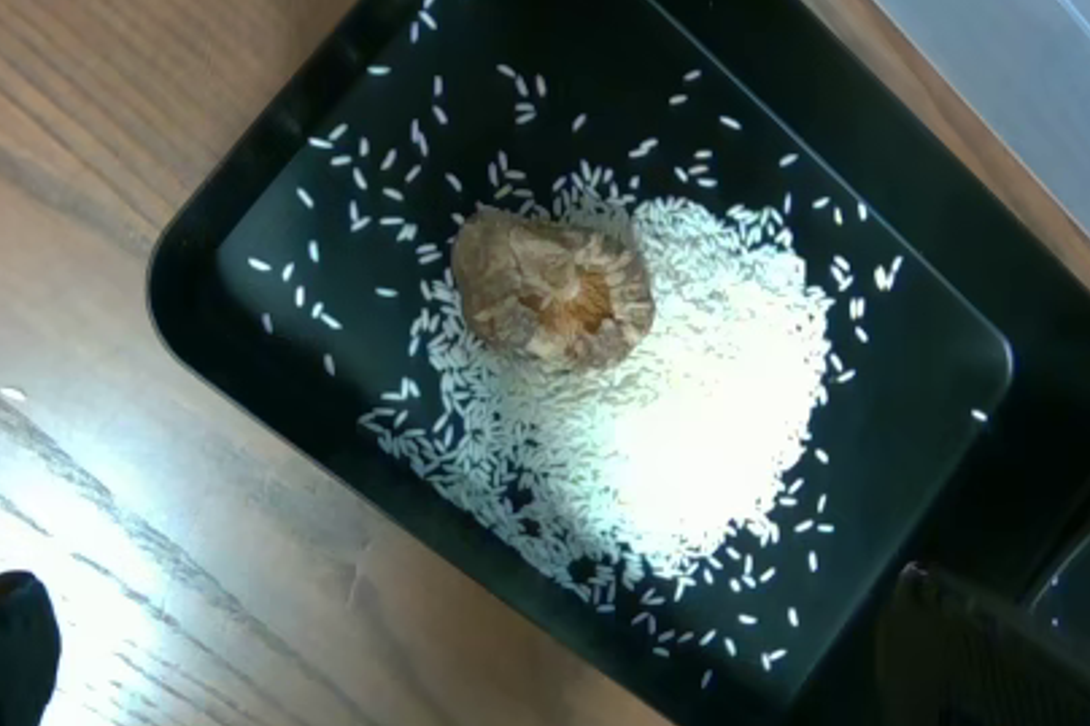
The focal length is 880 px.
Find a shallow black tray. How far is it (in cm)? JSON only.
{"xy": [994, 338], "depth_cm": 31.8}
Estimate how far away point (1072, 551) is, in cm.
31.7
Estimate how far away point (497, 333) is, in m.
0.259
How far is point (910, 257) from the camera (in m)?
0.308
